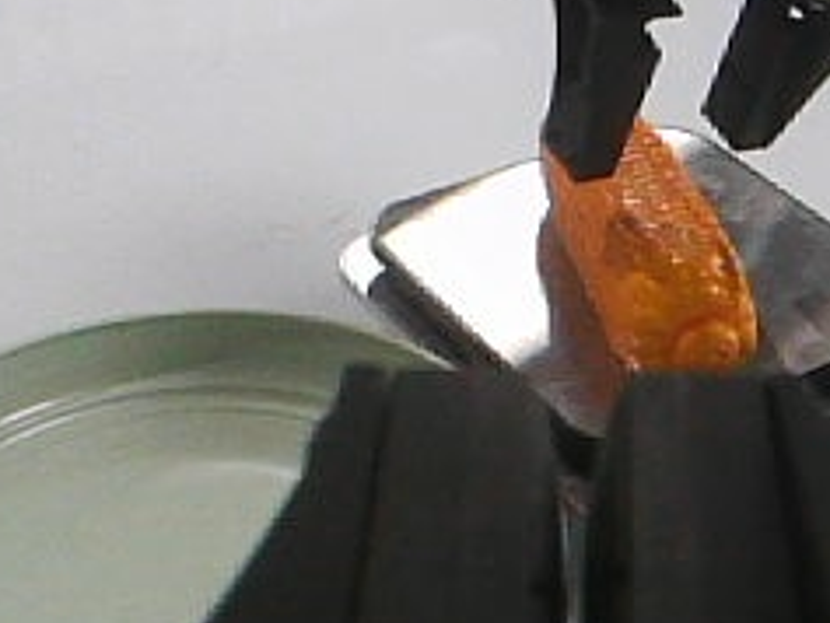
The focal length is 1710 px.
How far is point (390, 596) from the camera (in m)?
0.09
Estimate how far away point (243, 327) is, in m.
0.52
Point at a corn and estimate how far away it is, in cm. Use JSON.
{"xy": [660, 267], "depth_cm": 47.4}
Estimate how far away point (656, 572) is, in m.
0.09
